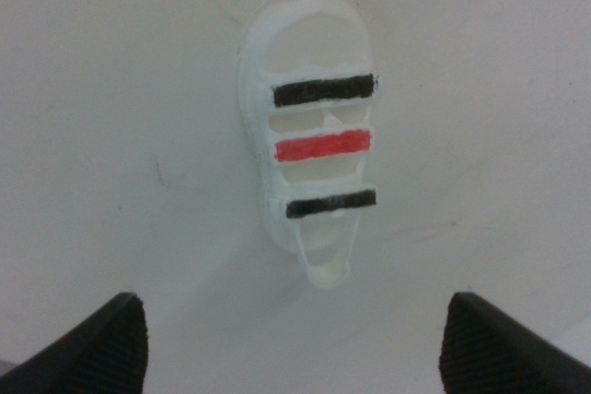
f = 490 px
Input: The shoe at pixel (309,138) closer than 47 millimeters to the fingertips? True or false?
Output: False
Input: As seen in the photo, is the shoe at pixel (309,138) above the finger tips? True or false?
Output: True
